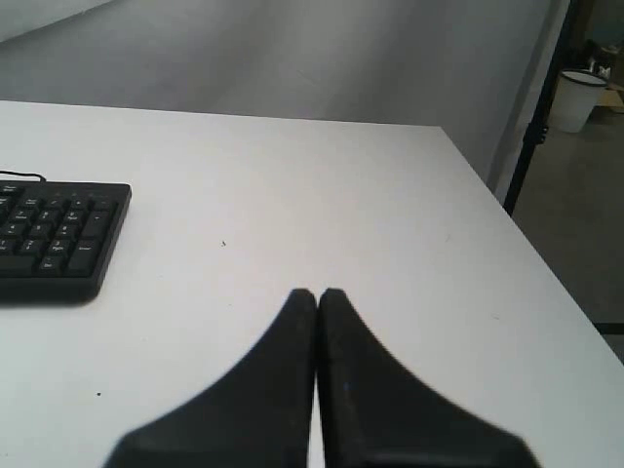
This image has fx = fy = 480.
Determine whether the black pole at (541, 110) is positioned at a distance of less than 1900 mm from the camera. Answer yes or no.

yes

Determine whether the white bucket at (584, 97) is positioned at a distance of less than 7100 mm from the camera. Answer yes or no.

yes

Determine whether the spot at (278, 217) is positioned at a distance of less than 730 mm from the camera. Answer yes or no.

yes

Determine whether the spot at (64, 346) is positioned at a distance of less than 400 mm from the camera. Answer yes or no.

yes

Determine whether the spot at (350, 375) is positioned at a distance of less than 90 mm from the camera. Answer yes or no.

yes

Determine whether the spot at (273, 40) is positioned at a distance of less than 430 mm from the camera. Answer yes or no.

no

